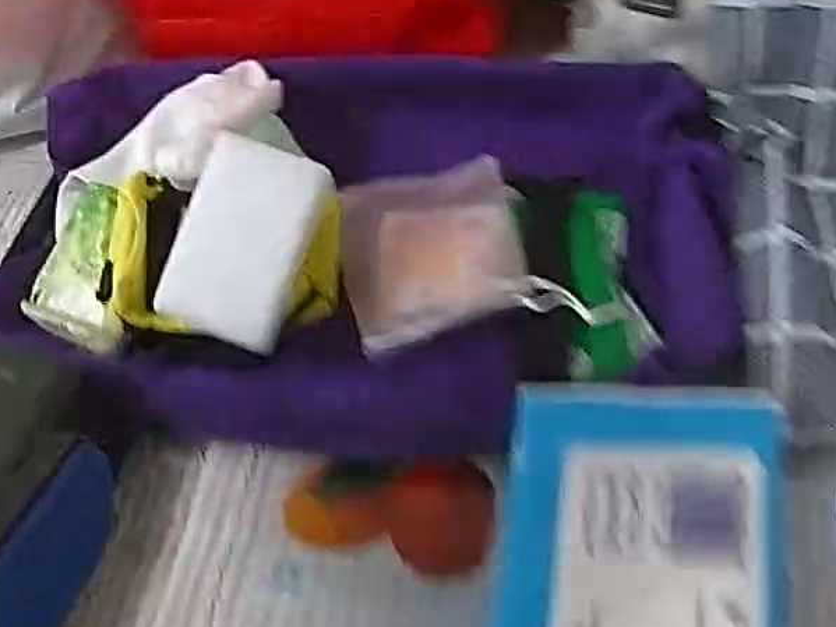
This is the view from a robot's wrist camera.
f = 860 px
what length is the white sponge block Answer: 8.1 centimeters
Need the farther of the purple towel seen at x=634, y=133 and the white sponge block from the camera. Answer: the purple towel
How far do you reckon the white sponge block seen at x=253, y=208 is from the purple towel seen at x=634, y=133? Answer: 19.9 centimeters
